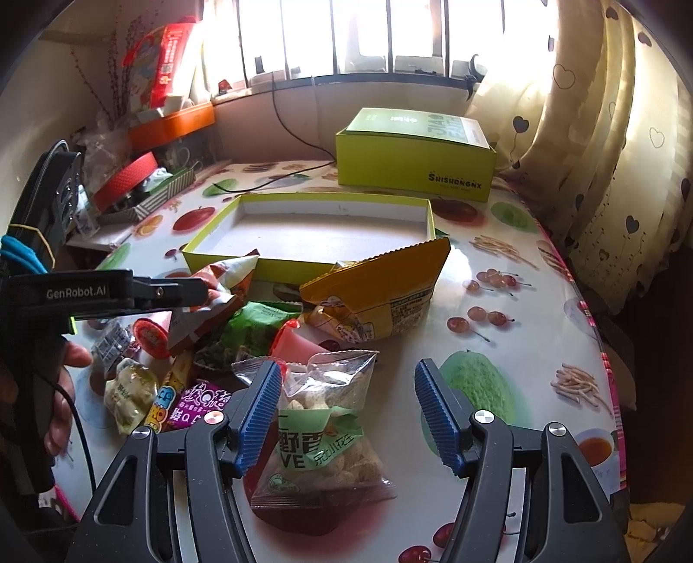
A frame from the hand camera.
**Question:** What's the 3D distance the point at [554, 309] to the point at [186, 96]? Tell me briefly.
**Answer:** The distance of the point at [554, 309] from the point at [186, 96] is about 0.904m.

**Question:** What's the 3D distance the point at [386, 182] to the point at [455, 431]? Tell me briefly.
**Answer:** The distance of the point at [386, 182] from the point at [455, 431] is about 0.437m.

**Question:** What's the 3D distance the point at [364, 346] to the point at [235, 227]? Tell me briefly.
**Answer:** The distance of the point at [364, 346] from the point at [235, 227] is about 0.273m.

